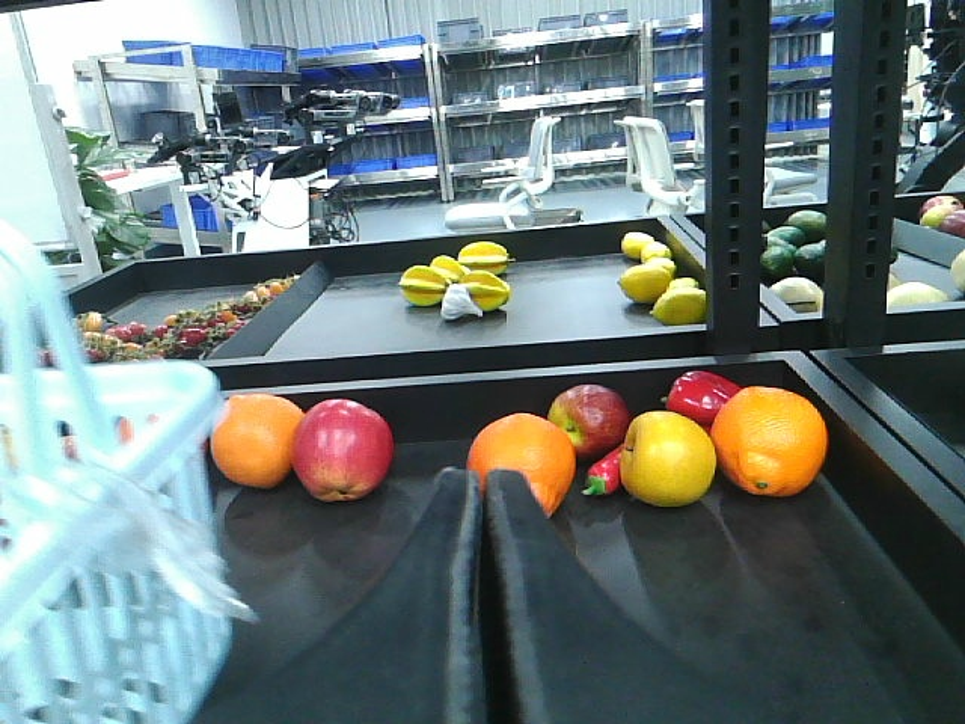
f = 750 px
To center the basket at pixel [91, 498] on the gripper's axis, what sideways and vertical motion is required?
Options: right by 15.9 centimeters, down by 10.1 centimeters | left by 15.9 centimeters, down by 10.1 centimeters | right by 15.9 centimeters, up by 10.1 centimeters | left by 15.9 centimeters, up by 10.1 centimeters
left by 15.9 centimeters, down by 10.1 centimeters
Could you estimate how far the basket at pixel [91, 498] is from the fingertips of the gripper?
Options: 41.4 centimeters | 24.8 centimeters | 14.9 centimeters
24.8 centimeters
